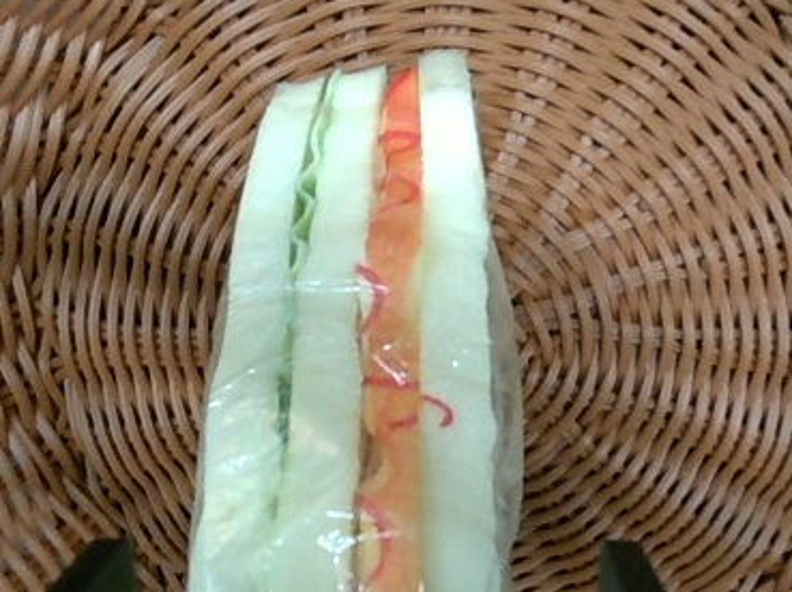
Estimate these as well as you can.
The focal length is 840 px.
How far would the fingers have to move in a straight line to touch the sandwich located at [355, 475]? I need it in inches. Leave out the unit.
1.6

